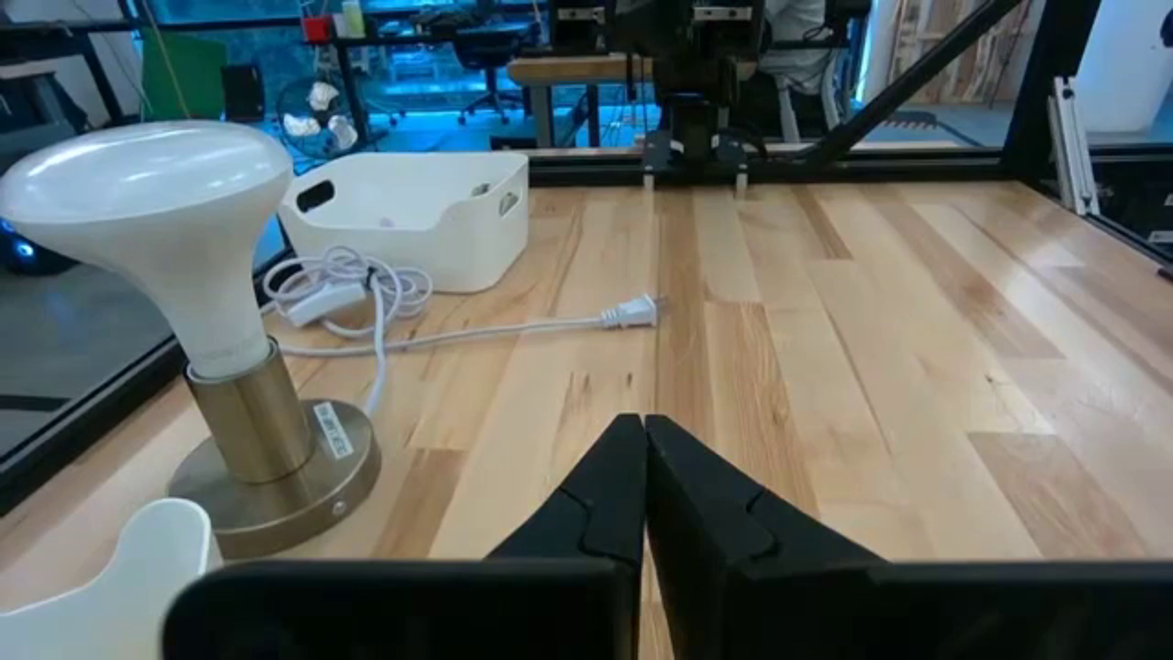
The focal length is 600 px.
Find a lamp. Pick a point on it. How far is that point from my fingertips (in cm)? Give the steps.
Where the fingertips would meet: at (645, 440), depth ≈ 11.0 cm
Lamp: at (149, 198), depth ≈ 19.5 cm
Ahead = object depth - fingertip depth = 19.5 - 11.0 = 8.5 cm
Right of the fingertips ≈ -15.6 cm
Down from the fingertips ≈ -6.5 cm
Distance = √(ahead² + right² + down²) = √(8.5² + (-15.6)² + (-6.5)²) = 18.9 cm
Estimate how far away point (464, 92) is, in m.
3.723
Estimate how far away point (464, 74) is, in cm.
370.1
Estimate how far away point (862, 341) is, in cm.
39.5
